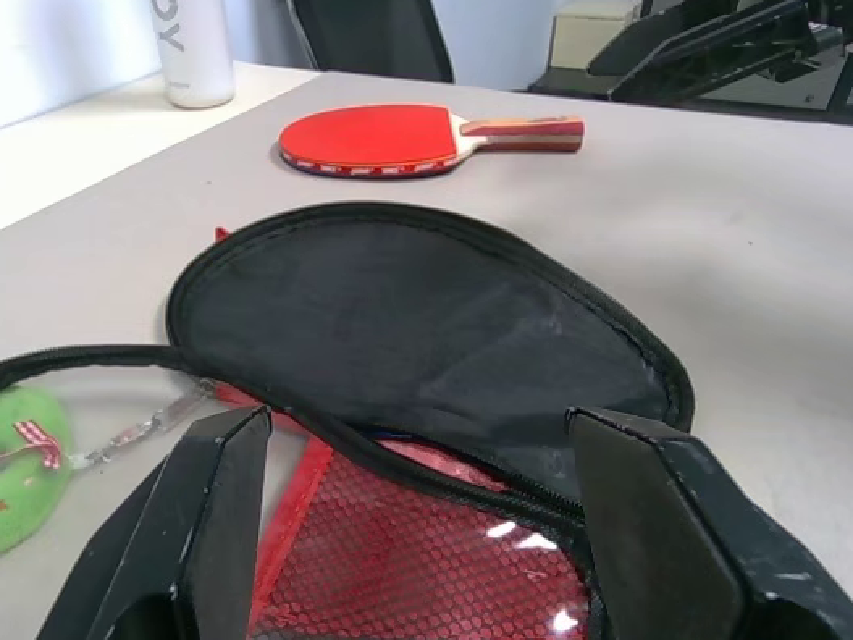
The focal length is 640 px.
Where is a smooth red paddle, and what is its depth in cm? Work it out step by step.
Pixel: (394, 139)
Edge pixels: (280, 141), (580, 141)
Size in pixels = 580 - 280 = 300 px
Real size ≈ 24.7 cm
Depth = focal length × real size / size in pixels = 640 × 24.7 / 300 = 52.7 cm
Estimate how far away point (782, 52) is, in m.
0.251
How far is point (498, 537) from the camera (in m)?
0.217
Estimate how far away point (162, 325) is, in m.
0.331
